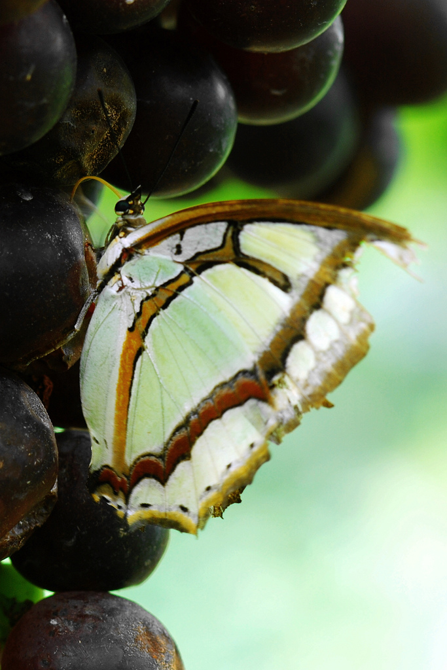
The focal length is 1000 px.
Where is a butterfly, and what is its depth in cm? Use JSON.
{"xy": [217, 344], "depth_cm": 13.0}
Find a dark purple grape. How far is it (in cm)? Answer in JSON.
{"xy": [169, 113], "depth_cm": 13.4}
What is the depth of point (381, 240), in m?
0.114
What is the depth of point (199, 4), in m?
0.131
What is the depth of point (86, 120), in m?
0.121
